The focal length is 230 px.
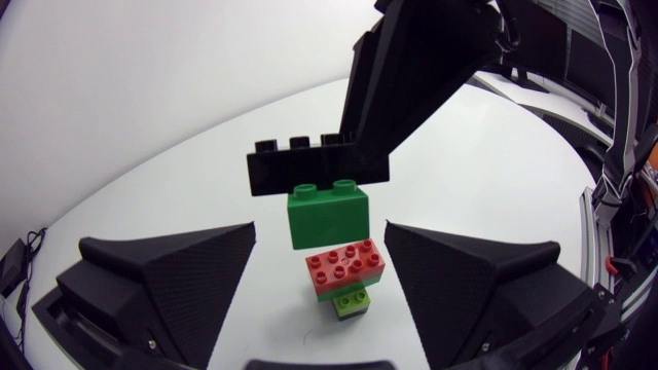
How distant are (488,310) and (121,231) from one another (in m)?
0.498

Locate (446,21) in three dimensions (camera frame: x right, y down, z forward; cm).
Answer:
(5.2, -5.9, 7.0)

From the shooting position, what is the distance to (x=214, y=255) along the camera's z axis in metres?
0.074

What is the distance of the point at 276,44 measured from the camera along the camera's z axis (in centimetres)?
63.4

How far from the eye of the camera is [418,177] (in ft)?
1.246

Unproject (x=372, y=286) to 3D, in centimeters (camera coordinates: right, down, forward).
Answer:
(6.2, 13.6, 23.8)

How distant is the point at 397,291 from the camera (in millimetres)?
228

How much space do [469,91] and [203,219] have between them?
37.16 inches

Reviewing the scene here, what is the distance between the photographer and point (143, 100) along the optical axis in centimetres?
44.6

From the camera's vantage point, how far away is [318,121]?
0.567m

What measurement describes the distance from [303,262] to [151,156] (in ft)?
1.703

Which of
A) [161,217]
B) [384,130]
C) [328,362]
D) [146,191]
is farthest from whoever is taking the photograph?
[146,191]

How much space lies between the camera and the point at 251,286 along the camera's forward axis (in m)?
0.247

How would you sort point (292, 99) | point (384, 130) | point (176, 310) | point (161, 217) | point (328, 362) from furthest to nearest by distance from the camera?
1. point (292, 99)
2. point (161, 217)
3. point (328, 362)
4. point (384, 130)
5. point (176, 310)

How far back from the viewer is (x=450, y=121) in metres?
0.538

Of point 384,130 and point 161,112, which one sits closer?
point 384,130

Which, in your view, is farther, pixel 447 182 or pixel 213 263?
pixel 447 182

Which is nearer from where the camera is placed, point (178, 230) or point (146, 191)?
point (178, 230)

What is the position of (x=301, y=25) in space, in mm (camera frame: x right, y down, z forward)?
(-53, -460, 656)

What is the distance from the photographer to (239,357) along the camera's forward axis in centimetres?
17.4

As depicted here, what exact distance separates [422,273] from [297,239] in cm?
4.9

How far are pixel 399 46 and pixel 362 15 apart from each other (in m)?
0.932

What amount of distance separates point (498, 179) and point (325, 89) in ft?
1.921
